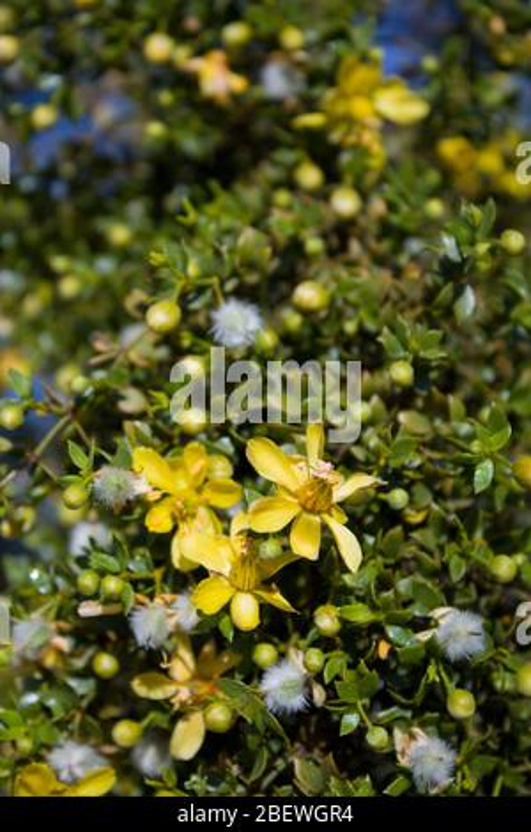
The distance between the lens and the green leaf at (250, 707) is 274 mm.
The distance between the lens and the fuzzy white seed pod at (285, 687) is 275 mm.
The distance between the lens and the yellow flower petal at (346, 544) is 274 mm.
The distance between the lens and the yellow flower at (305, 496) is 274 mm.
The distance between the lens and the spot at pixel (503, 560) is 286 mm.
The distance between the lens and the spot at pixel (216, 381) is 296 mm.
